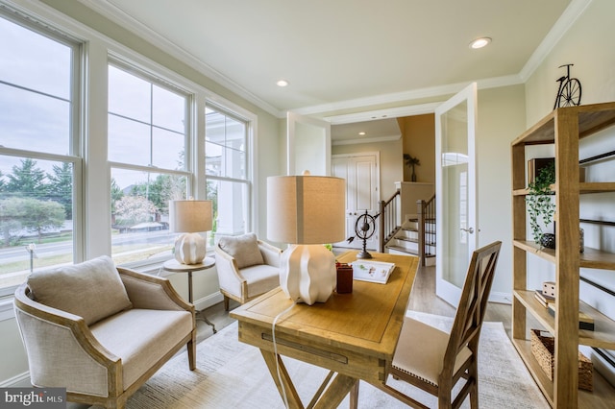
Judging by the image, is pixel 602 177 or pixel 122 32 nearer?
pixel 602 177

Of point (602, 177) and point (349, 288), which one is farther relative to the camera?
point (602, 177)

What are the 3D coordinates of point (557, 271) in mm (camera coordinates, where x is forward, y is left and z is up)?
(1401, -1357, -362)

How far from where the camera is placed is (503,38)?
2355 millimetres

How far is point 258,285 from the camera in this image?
2.50m

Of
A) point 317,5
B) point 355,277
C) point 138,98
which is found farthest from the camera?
point 138,98

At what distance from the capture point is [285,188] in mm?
1026

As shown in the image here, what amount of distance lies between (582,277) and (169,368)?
300 centimetres

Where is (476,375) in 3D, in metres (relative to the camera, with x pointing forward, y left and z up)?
(1.30, -0.85, -0.86)

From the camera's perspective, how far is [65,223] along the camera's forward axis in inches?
74.1

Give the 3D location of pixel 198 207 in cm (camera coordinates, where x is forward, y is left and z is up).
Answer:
(231, 97, -3)

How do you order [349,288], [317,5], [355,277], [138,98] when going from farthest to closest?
[138,98]
[317,5]
[355,277]
[349,288]

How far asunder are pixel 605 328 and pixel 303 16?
114 inches

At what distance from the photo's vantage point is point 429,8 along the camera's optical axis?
6.48 feet

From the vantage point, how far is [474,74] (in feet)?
9.78

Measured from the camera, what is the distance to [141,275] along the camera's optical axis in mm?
1851

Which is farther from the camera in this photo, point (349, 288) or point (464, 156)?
point (464, 156)

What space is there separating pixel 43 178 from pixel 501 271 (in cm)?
440

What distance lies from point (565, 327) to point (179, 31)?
348 cm

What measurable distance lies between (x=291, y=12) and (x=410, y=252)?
4195 mm

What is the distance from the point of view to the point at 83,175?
195 centimetres

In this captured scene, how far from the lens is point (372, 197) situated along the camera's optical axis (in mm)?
6129

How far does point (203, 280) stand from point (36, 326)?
1709 millimetres
